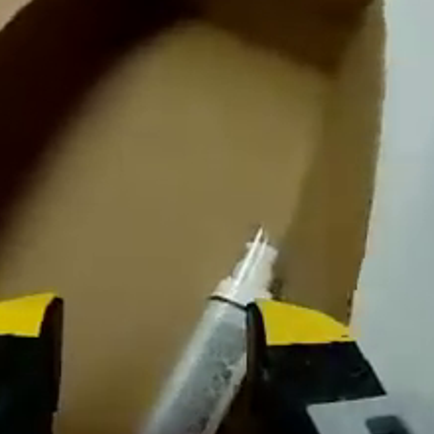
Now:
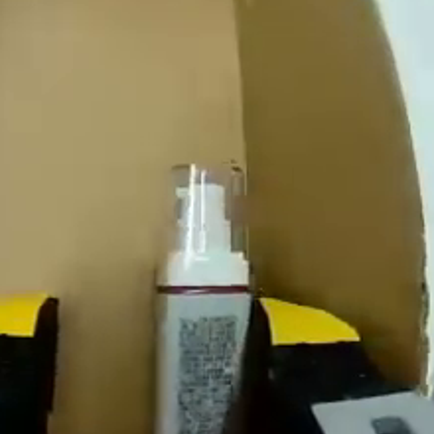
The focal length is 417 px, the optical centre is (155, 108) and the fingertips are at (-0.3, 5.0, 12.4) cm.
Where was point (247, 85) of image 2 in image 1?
[303, 201]
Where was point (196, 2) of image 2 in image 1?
[294, 127]
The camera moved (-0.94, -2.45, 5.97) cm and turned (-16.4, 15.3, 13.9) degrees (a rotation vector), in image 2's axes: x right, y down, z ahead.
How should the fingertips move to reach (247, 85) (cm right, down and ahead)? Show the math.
Match in image 1: (303, 201)
Lens distortion: too large to triangulate
Depth by eye ≈ 17.5 cm
Right of the camera = (x - centre x) · depth / focal length = (247 - 155) · 17.5 / 417 = 3.9 cm
Down from the camera = (y - centre y) · depth / focal length = (85 - 108) · 17.5 / 417 = -1.0 cm
Offset = (right, down, depth) - fingertips = (3.9, -1.0, 17.5) - (-0.3, 5.0, 12.4) = (4.2, -6.0, 5.1) cm
Between the fingers? no
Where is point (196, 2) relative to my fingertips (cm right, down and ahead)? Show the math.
Match in image 1: (294, 127)
Lens distortion: too large to triangulate
Depth by eye ≈ 19.7 cm
Right of the camera = (x - centre x) · depth / focal length = (196 - 155) · 19.7 / 417 = 1.9 cm
Down from the camera = (y - centre y) · depth / focal length = (2 - 108) · 19.7 / 417 = -5.0 cm
Offset = (right, down, depth) - fingertips = (1.9, -5.0, 19.7) - (-0.3, 5.0, 12.4) = (2.2, -10.0, 7.3) cm
Between the fingers? no
